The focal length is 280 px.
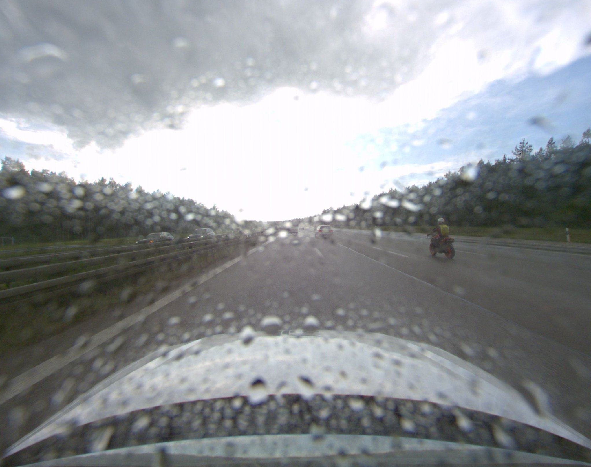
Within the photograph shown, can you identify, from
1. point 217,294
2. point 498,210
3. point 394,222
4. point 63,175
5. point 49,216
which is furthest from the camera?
point 394,222

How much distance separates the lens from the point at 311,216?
7547 cm

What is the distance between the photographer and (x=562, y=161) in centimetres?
3675

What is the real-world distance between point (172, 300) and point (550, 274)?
1000 cm

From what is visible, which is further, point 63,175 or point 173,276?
point 63,175

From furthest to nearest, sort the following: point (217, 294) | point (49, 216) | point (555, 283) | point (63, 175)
point (63, 175) > point (49, 216) > point (555, 283) > point (217, 294)

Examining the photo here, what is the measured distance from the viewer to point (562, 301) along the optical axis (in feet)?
17.5

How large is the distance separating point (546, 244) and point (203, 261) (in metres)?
21.5

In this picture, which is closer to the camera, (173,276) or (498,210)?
(173,276)

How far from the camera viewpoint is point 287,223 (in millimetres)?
44379

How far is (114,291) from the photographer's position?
6285 mm

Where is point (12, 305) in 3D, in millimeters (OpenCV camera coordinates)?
(-4073, 1017, 4027)

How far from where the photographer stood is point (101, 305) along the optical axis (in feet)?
17.2

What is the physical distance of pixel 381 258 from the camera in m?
12.3

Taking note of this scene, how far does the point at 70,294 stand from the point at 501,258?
556 inches

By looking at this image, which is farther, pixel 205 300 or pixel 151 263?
pixel 151 263

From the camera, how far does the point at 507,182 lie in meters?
40.9

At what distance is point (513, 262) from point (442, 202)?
52604 mm

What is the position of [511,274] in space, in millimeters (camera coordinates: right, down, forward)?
(6089, 1138, 8043)

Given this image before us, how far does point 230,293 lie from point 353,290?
109 inches

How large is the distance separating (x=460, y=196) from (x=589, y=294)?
4788 centimetres

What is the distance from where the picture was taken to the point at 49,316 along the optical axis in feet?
14.2

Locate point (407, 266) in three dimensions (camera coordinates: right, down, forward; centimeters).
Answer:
(391, 112, 993)
